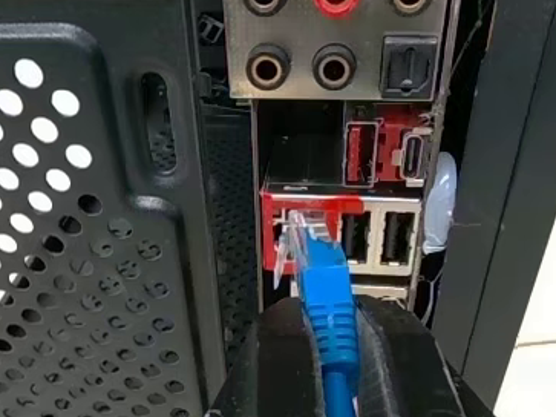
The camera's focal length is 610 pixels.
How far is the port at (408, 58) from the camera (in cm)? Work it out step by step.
Actual size ≈ 1.1 cm
Endpoints: (408, 37), (408, 98)
Apparent size = 98 - 37 = 61 px
Distance = focal length · actual size / apparent size = 610 · 1.1 / 61 = 11.0 cm
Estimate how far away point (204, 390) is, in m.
0.16
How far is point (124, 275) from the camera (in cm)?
13.4
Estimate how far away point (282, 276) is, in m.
0.14
